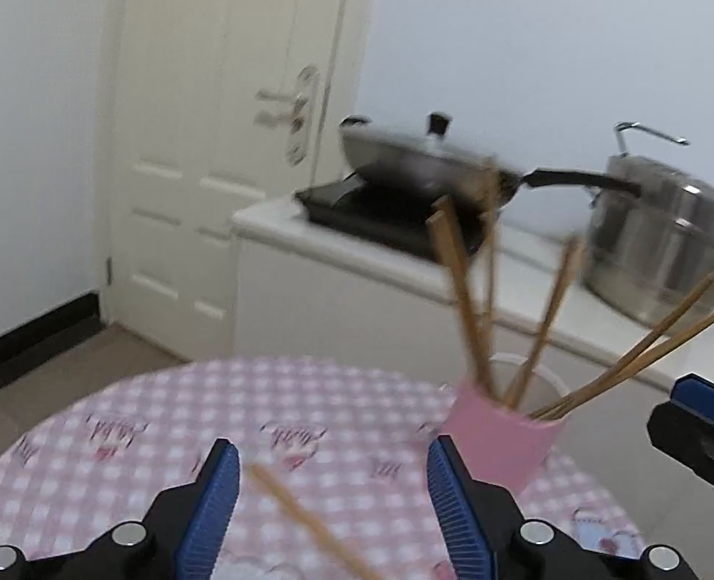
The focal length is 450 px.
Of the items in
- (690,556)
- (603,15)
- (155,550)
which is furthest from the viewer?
(603,15)

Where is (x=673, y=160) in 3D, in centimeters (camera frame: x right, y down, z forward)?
(66.8, -29.0, 76.0)

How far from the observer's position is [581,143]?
837 mm

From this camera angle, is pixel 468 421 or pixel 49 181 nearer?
pixel 468 421

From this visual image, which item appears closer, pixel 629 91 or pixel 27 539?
pixel 27 539

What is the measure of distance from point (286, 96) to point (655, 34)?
2.863 ft

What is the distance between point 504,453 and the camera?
274mm

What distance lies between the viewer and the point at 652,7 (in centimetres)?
66.4

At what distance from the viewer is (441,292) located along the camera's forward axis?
0.55m

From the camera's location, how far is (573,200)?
2.925ft

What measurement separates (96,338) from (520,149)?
156.5cm

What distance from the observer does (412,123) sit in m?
0.97

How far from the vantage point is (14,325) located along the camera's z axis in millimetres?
1277

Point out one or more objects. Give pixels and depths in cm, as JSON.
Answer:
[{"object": "pink checked tablecloth", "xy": [96, 468], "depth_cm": 27.7}, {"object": "white counter", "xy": [598, 324], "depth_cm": 55.4}, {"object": "white door", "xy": [228, 102], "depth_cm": 113.1}, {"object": "pink cup", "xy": [506, 442], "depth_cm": 27.1}, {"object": "lidded wok", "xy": [426, 164], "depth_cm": 61.8}, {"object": "steel steamer pot", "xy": [667, 241], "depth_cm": 53.6}]

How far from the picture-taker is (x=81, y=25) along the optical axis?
3.695 ft

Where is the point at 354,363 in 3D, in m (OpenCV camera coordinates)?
(-0.003, 0.102, 0.631)

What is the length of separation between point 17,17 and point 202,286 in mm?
1114

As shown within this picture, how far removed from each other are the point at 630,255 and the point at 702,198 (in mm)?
147
